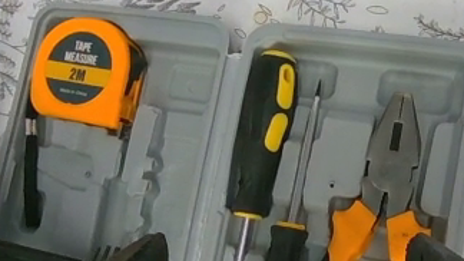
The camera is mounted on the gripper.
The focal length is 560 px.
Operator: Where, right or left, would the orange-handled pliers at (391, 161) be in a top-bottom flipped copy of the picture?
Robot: Right.
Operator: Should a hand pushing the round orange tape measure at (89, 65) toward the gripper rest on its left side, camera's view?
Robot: Yes.
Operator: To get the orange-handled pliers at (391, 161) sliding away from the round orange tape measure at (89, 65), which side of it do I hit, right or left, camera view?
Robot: Left.
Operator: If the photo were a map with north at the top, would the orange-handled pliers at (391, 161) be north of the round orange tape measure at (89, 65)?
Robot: No.
